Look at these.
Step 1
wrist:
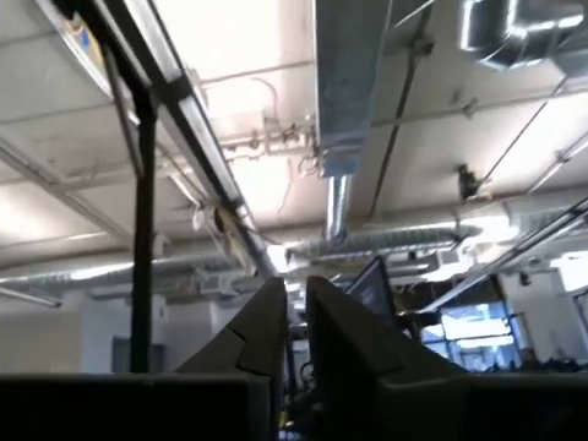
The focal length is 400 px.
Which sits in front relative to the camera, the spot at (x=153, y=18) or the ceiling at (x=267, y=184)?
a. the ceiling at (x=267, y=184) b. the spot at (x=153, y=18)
b
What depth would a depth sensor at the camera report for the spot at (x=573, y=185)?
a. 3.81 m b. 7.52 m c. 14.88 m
a
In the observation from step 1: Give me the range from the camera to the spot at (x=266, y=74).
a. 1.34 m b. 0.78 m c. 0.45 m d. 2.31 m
d
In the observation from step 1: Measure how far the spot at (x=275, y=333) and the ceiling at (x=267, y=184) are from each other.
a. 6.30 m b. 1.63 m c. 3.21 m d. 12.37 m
c
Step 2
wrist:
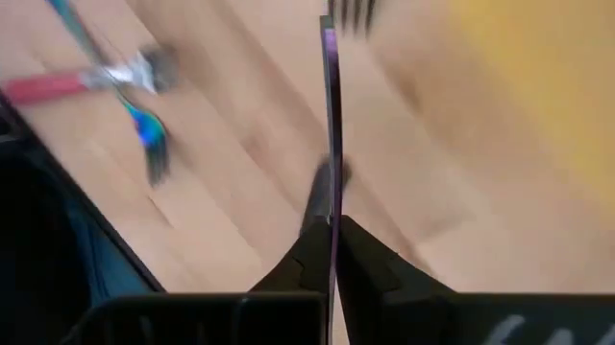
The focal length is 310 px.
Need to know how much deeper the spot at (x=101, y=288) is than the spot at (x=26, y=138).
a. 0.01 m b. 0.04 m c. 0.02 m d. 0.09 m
b
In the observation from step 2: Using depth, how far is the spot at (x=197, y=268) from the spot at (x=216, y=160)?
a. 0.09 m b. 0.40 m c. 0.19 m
a
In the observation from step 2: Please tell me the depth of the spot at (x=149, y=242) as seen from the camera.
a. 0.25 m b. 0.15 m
a
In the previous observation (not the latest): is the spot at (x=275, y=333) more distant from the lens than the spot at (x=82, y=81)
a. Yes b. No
b
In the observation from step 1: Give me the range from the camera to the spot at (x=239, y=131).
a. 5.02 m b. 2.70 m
b
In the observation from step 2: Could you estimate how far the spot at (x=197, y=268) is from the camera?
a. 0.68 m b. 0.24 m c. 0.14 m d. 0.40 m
b
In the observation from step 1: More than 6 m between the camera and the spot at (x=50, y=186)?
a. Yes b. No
b
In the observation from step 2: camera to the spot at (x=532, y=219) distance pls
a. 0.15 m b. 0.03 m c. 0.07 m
a
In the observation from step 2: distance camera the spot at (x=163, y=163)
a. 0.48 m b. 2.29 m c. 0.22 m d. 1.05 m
c
